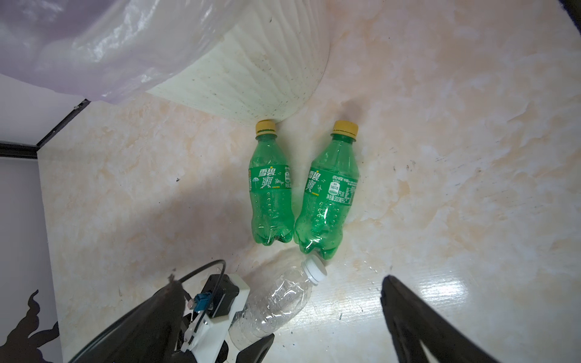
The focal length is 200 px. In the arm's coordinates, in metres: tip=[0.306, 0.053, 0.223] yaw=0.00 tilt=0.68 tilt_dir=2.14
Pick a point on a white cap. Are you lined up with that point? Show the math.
White cap: at (313, 267)
Going straight down, the gripper lands at: (334, 230)
Offset right in the picture ≈ -0.030 m
Offset up in the picture ≈ -0.049 m
Picture right, in the arm's axes = (cos(yaw), sin(yaw)) = (cos(0.00), sin(0.00)) = (1.000, 0.000)
Picture up, in the arm's axes = (-sin(yaw), cos(yaw)) = (0.000, 1.000)
Move = offset right × picture right + offset up × picture up = -0.030 × (1.000, 0.000) + (-0.049) × (0.000, 1.000) = (-0.030, -0.049) m
Target = tip + move = (0.306, 0.053) + (-0.030, -0.049) = (0.276, 0.004) m
Length of the move = √((-0.030)² + (-0.049)²) = 0.057 m
Lined up (within 0.02 m)? 0.057 ≥ 0.02, so no
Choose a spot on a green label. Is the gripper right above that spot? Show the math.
Green label: at (329, 185)
Going straight down, the gripper lands at: (334, 230)
Offset right in the picture ≈ -0.001 m
Offset up in the picture ≈ 0.049 m
Picture right, in the arm's axes = (cos(yaw), sin(yaw)) = (cos(0.00), sin(0.00)) = (1.000, 0.000)
Picture up, in the arm's axes = (-sin(yaw), cos(yaw)) = (0.000, 1.000)
Move = offset right × picture right + offset up × picture up = -0.001 × (1.000, 0.000) + 0.049 × (0.000, 1.000) = (-0.001, 0.049) m
Target = tip + move = (0.306, 0.053) + (-0.001, 0.049) = (0.305, 0.102) m
Length of the move = √((-0.001)² + 0.049²) = 0.049 m
Lined up (within 0.02 m)? 0.049 ≥ 0.02, so no
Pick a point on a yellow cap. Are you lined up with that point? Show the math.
Yellow cap: at (343, 127)
Going straight down, the gripper lands at: (334, 230)
Offset right in the picture ≈ 0.015 m
Offset up in the picture ≈ 0.115 m
Picture right, in the arm's axes = (cos(yaw), sin(yaw)) = (cos(0.00), sin(0.00)) = (1.000, 0.000)
Picture up, in the arm's axes = (-sin(yaw), cos(yaw)) = (0.000, 1.000)
Move = offset right × picture right + offset up × picture up = 0.015 × (1.000, 0.000) + 0.115 × (0.000, 1.000) = (0.015, 0.115) m
Target = tip + move = (0.306, 0.053) + (0.015, 0.115) = (0.321, 0.168) m
Length of the move = √(0.015² + 0.115²) = 0.116 m
Lined up (within 0.02 m)? 0.116 ≥ 0.02, so no
